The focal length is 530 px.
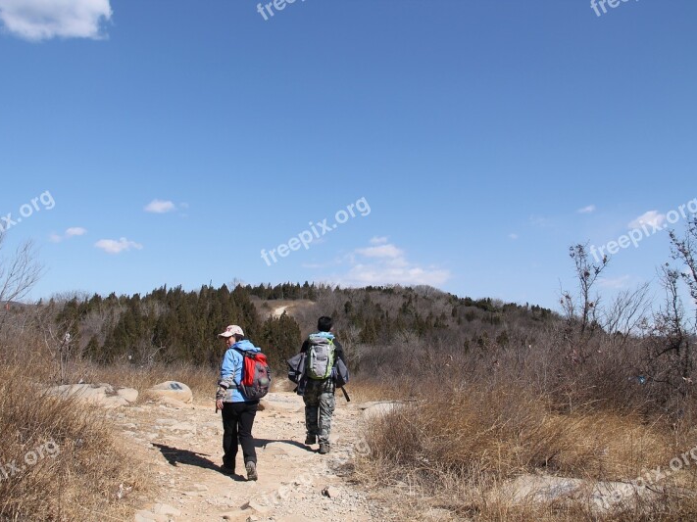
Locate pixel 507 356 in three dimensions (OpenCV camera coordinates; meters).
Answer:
(3.01, 1.83, 10.20)

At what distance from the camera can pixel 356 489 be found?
5.22 meters

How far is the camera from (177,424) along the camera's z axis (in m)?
8.13

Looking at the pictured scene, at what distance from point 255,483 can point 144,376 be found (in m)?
7.93

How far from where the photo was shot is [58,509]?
3.49 m

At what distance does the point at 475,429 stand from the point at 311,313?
65.2m

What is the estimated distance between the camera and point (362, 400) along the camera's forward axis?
16.3m

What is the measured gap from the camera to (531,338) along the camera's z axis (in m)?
13.9

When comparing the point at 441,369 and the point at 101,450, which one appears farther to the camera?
the point at 441,369

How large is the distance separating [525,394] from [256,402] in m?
2.98

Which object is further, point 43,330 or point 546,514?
point 43,330

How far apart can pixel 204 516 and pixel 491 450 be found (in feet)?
8.94

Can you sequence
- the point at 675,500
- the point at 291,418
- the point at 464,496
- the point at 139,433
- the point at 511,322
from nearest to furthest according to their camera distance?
the point at 675,500, the point at 464,496, the point at 139,433, the point at 291,418, the point at 511,322

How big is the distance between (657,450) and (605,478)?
142 cm

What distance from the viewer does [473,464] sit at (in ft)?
16.5

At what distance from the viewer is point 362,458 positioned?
5858 mm

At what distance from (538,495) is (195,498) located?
3004 mm

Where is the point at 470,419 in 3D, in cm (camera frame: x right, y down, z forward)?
(125, 164, 551)

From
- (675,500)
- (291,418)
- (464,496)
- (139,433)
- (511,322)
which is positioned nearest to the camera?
(675,500)

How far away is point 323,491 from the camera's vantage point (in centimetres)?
512

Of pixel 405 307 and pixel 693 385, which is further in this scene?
pixel 405 307

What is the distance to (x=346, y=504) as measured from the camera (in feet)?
15.8

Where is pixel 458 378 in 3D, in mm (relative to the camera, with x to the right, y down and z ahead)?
(1328, 1430, 6496)
